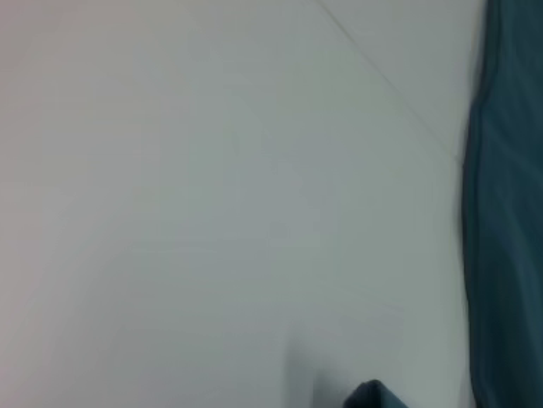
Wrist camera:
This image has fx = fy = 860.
0.22m — is the surface at column 518, row 383 closer than that to the camera?
(1) Yes
(2) No
Answer:
2
Report the point-to-point distance between the surface at column 518, row 383 and the surface at column 167, row 249.
(1) 0.056m
(2) 0.092m
(3) 0.149m
Answer:
3
What depth would a depth sensor at the camera report for the surface at column 167, row 249?
(1) 0.212m
(2) 1.605m
(3) 0.416m
(4) 0.818m
Answer:
1
How far into the scene is the surface at column 423, row 240, counting from the camera?
(1) 0.309m
(2) 1.013m
(3) 0.682m
(4) 0.459m
Answer:
1
i need the depth for the surface at column 48, row 181
(1) 0.195m
(2) 0.102m
Answer:
1
What distance is there between the surface at column 459, row 34 and the surface at column 48, row 181?
(1) 0.193m
(2) 0.284m
Answer:
2
